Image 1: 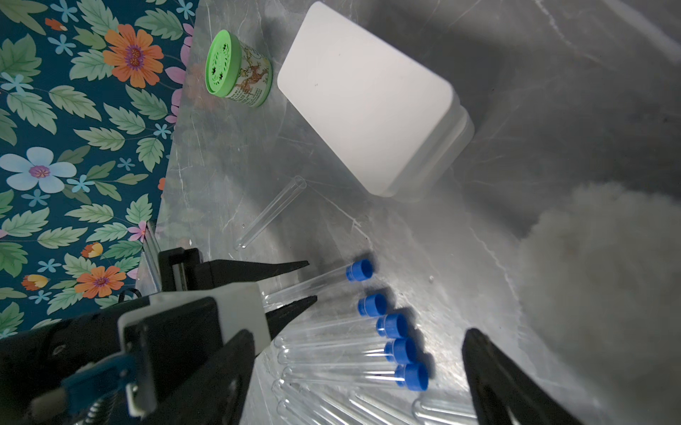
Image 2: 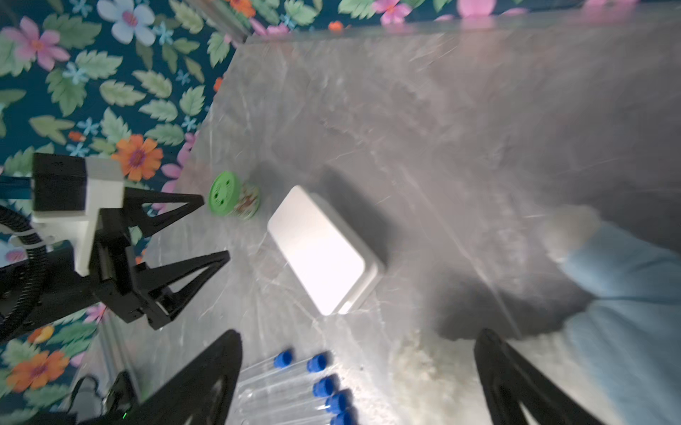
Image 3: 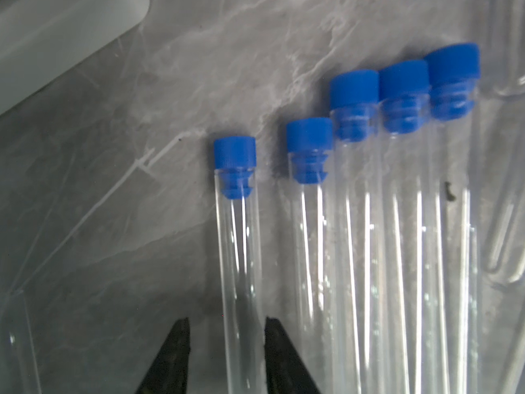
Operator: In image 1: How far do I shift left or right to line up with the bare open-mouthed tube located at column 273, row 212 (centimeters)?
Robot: 9.4 centimetres left to line up with the bare open-mouthed tube located at column 273, row 212.
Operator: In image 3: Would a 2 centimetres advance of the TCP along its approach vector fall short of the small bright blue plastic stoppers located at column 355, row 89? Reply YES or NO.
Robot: YES
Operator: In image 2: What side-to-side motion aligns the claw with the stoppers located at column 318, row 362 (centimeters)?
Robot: 3.9 centimetres left to line up with the stoppers located at column 318, row 362.
